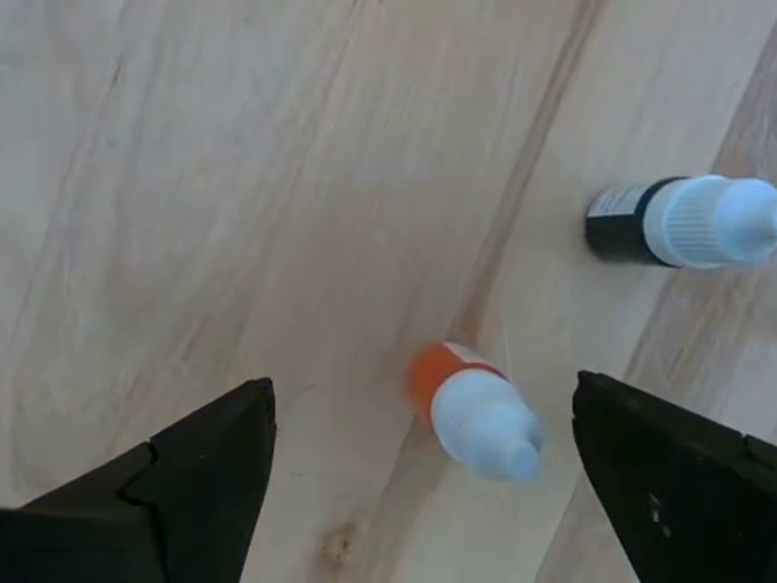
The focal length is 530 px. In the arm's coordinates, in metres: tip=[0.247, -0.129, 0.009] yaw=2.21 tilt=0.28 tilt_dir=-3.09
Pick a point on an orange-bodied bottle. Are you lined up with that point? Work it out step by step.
Orange-bodied bottle: at (473, 412)
Spot straight below the gripper: (410, 377)
Gap right in the picture ≈ 0.007 m
Gap up in the picture ≈ -0.002 m
Picture right, in the arm's axes = (cos(yaw), sin(yaw)) = (cos(2.21), sin(2.21)) = (-0.597, 0.803)
Picture up, in the arm's axes = (-sin(yaw), cos(yaw)) = (-0.803, -0.597)
Move = gap right * picture right + gap up * picture up = 0.007 * (-0.597, 0.803) + (-0.002) * (-0.803, -0.597) = (-0.003, 0.007) m
Goal = tip + move = (0.247, -0.129) + (-0.003, 0.007) = (0.244, -0.122) m
Length of the move = sqrt((-0.003)^2 + 0.007^2) = 0.008 m
Lined up (within 0.02 m)? 0.008 < 0.02, so yes
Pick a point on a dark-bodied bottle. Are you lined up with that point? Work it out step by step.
Dark-bodied bottle: at (692, 219)
Spot straight below the gripper: (410, 377)
Gap right in the picture ≈ 0.049 m
Gap up in the picture ≈ 0.034 m
Picture right, in the arm's axes = (cos(yaw), sin(yaw)) = (cos(2.21), sin(2.21)) = (-0.597, 0.803)
Picture up, in the arm's axes = (-sin(yaw), cos(yaw)) = (-0.803, -0.597)
Move = gap right * picture right + gap up * picture up = 0.049 * (-0.597, 0.803) + 0.034 * (-0.803, -0.597) = (-0.057, 0.019) m
Goal = tip + move = (0.247, -0.129) + (-0.057, 0.019) = (0.190, -0.110) m
Length of the move = sqrt((-0.057)^2 + 0.019^2) = 0.060 m
Lined up (within 0.02 m)? 0.060 >= 0.02, so no
